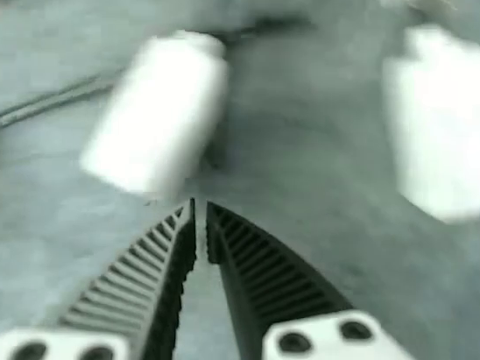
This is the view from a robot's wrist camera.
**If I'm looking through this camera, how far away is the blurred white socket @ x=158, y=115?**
4.6 in

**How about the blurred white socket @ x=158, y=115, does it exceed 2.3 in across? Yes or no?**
no

